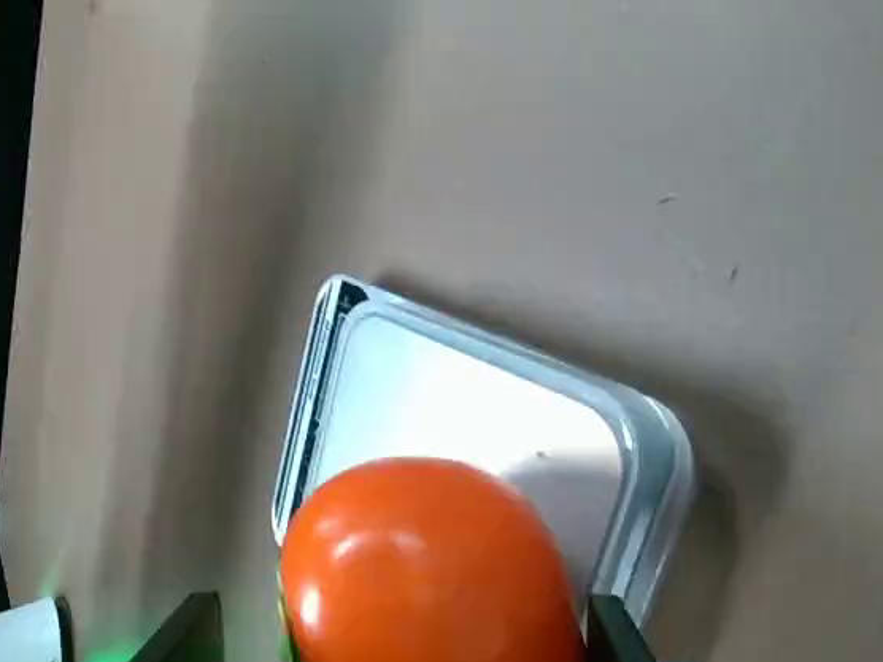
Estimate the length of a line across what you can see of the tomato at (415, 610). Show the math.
Physical size ≈ 6.3 cm
Opposite edges: (286, 610), (572, 610)
Size in the image = 572 - 286 = 286 px
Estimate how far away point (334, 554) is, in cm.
13.0
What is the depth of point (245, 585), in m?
0.397
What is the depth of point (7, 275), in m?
1.133
